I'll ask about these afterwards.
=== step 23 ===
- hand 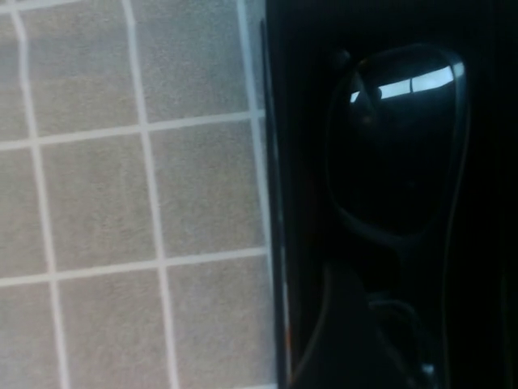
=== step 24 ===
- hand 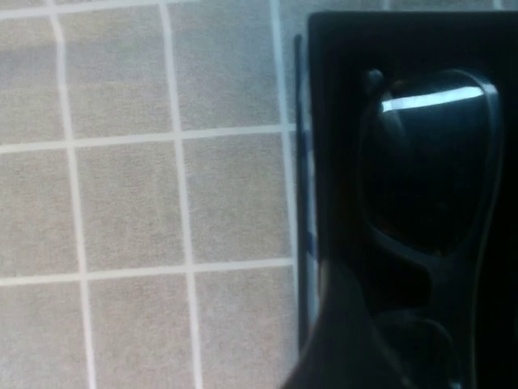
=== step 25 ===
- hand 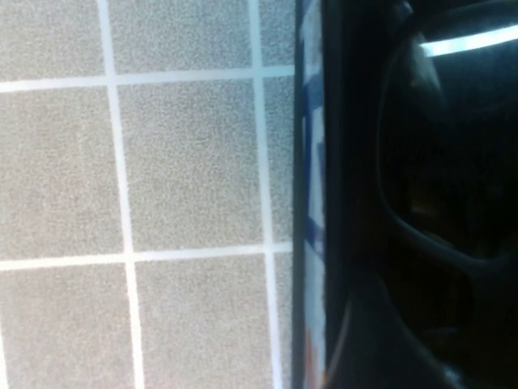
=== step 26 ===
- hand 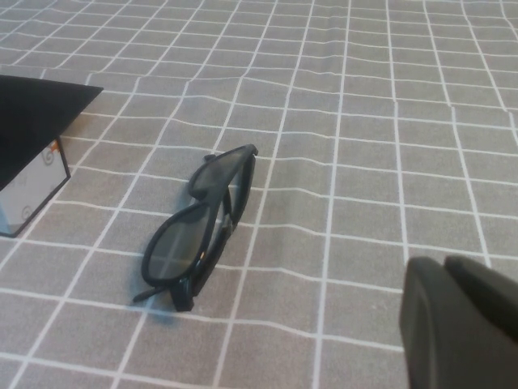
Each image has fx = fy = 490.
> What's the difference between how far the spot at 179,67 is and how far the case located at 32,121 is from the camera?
15.6 cm
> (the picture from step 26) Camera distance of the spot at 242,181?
35.7 cm
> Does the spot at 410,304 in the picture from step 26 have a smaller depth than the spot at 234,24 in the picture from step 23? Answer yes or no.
yes
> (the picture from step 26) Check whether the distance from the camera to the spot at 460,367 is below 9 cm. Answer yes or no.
yes
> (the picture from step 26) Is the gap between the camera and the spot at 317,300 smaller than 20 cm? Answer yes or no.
no
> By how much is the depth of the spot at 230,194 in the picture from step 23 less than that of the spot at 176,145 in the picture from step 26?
22.7 cm
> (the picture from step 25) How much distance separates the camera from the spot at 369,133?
12.7 cm
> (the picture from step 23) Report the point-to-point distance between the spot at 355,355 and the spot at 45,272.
13.3 cm
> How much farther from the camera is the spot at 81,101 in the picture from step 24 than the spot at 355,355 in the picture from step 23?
10.2 cm
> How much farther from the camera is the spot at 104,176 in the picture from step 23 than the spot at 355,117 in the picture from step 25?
4.5 cm
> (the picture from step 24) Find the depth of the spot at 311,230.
17.4 cm
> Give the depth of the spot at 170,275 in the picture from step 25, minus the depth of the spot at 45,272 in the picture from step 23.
-3.8 cm
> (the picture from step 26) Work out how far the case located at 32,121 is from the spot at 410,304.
31.8 cm
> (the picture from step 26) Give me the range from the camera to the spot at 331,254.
30.8 cm
